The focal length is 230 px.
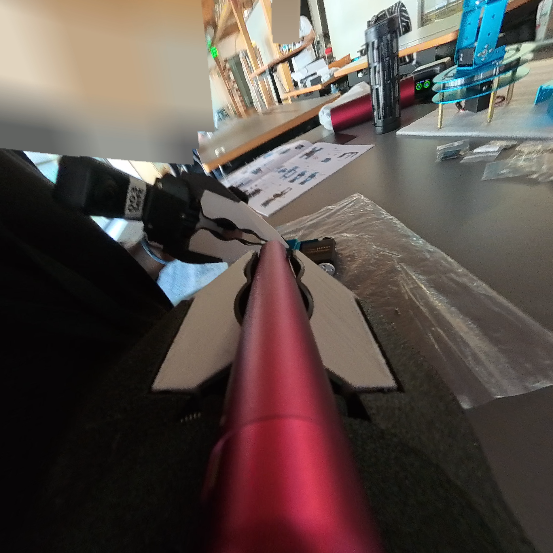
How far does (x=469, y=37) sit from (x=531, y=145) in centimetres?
22.3

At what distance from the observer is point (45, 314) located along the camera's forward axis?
6.13 inches

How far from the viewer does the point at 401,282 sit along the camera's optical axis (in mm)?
222

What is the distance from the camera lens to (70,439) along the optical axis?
0.138 m

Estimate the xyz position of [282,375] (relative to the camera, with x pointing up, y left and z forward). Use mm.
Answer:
(-24, -1, 55)

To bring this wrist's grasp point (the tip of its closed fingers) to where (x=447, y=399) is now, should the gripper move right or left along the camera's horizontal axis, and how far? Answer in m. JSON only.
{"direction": "right", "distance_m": 0.045}

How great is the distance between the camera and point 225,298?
9.5 cm

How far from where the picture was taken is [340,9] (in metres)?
4.958

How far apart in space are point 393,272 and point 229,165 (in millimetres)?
1187

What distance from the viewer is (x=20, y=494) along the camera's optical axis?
112 mm

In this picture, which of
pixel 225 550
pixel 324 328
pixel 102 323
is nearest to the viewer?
pixel 225 550

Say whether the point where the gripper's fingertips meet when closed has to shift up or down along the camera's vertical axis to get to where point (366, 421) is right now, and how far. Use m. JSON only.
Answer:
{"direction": "down", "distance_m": 0.050}

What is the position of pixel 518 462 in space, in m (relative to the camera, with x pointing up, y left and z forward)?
(-0.095, -0.124, 0.118)

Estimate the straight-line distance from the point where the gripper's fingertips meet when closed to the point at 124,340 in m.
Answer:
0.152

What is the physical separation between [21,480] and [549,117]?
0.625 metres

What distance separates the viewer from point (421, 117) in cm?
51.2

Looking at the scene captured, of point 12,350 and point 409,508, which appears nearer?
point 409,508

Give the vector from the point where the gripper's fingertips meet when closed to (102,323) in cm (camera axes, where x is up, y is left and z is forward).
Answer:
(-5.3, 14.0, 3.5)

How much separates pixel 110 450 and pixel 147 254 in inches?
11.40

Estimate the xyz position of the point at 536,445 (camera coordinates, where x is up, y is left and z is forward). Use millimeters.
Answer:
(-88, -135, 120)

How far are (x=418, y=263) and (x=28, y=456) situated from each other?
30.9 cm

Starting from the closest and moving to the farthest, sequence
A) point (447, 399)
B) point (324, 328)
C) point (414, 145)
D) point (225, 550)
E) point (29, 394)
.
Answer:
1. point (225, 550)
2. point (447, 399)
3. point (324, 328)
4. point (29, 394)
5. point (414, 145)

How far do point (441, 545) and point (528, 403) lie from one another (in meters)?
0.154

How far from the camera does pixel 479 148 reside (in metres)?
0.317

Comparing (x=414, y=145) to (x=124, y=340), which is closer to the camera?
(x=124, y=340)

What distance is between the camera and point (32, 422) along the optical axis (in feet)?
0.411

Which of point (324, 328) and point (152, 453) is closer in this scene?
point (152, 453)
